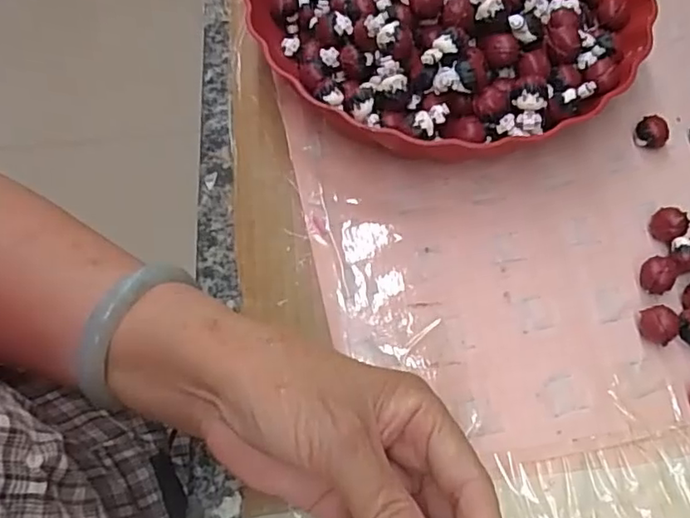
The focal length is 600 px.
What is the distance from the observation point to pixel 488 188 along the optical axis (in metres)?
0.35

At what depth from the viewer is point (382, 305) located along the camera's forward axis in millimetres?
324

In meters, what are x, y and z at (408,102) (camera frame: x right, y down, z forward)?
(0.038, -0.091, 0.345)

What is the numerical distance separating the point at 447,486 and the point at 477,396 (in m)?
0.08

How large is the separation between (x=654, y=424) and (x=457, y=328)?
10.9 cm

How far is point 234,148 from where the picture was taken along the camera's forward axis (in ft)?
1.25

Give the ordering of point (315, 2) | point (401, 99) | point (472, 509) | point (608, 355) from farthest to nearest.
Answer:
1. point (315, 2)
2. point (401, 99)
3. point (608, 355)
4. point (472, 509)

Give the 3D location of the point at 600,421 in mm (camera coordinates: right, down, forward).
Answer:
(129, 82, 291)

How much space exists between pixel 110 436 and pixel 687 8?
0.48 m

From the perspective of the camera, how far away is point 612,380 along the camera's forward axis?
0.30m

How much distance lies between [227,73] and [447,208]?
178mm

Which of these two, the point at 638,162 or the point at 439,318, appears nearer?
the point at 439,318

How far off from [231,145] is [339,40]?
93mm

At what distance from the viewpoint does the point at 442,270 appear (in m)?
0.33

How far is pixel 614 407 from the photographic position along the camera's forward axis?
29.4cm

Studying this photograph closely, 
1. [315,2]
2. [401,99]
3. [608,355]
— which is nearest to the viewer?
[608,355]

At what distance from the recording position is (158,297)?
26.5 cm

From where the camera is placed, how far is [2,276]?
0.908 ft

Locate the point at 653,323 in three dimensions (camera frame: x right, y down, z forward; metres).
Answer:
(0.161, 0.033, 0.297)

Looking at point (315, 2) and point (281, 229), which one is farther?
point (315, 2)

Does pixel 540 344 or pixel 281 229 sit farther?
pixel 281 229

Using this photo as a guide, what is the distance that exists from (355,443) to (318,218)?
16.3 centimetres

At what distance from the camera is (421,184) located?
1.166 ft
